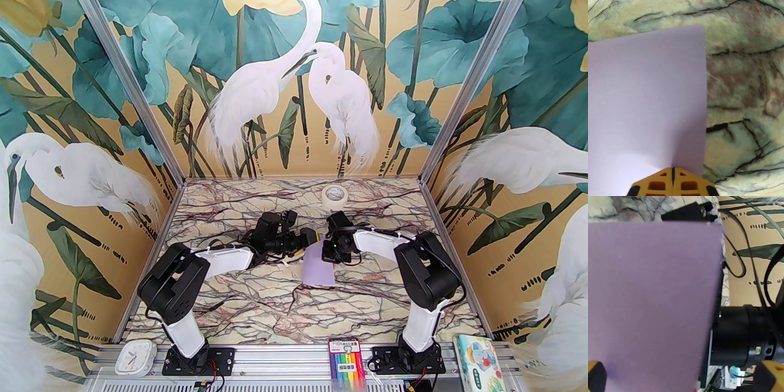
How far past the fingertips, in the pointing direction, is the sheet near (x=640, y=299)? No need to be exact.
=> about 16 millimeters
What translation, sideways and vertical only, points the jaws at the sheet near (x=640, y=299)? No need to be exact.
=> left by 13 millimeters, up by 32 millimeters
